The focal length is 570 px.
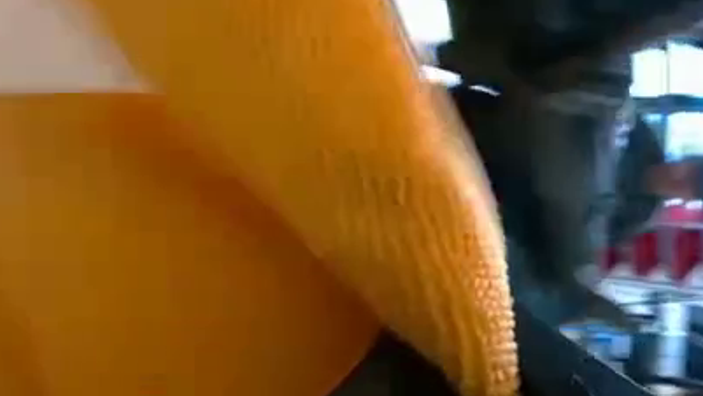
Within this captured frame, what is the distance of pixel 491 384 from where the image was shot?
0.230 ft

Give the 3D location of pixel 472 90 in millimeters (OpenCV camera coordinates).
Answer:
(48, -42, 221)

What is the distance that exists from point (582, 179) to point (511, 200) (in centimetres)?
2.9

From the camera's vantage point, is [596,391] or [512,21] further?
[512,21]

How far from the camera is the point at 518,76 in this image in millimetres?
208

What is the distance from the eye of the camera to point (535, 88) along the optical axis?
205 millimetres

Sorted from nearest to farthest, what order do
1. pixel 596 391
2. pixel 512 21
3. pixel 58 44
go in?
pixel 596 391 → pixel 512 21 → pixel 58 44

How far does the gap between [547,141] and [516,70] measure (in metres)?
0.029

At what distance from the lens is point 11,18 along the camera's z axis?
0.344 metres

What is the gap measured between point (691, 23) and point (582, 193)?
0.077 metres

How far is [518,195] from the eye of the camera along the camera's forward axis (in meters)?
0.218

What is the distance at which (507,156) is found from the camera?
217mm

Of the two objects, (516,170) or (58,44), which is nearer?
(516,170)

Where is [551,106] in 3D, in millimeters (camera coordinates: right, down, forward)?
(74, -34, 203)

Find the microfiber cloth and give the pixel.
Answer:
(262, 247)

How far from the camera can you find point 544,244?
21.7 cm

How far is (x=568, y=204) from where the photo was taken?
21.2 cm

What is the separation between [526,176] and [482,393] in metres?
0.156
